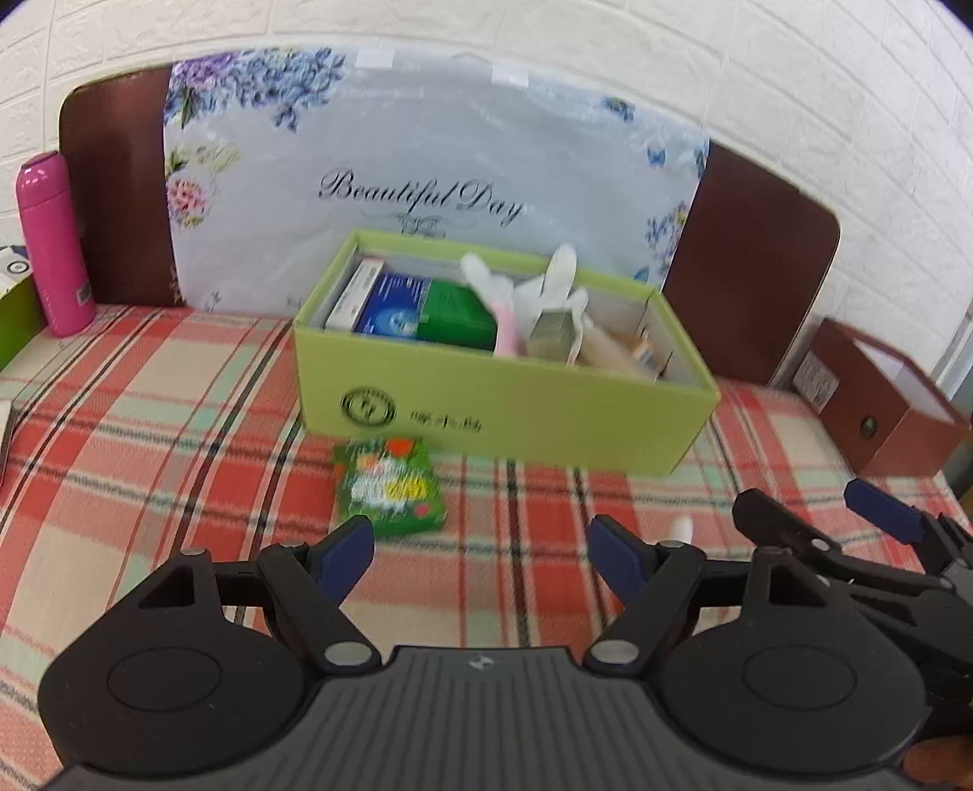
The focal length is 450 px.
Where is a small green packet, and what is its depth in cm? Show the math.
Location: (390, 484)
Edges: (338, 493), (436, 479)
Span in the image = √((436 − 338)² + (493 − 479)²) = 99 px
Real span ≈ 5.9 cm
Depth = focal length × real span ÷ span in the image = 450 × 5.9 ÷ 99 = 26.8 cm
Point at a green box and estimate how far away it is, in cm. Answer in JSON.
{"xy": [471, 402], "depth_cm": 27.6}
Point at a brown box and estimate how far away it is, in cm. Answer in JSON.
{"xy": [866, 415], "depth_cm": 37.1}
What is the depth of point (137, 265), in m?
0.349
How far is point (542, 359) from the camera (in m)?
0.291
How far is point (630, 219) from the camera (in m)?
0.360
